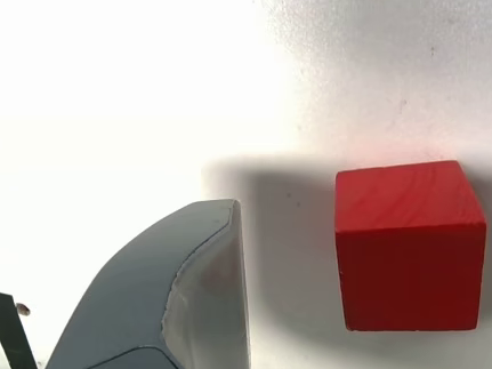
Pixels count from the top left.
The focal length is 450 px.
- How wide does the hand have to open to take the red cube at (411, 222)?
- 0.04 metres.
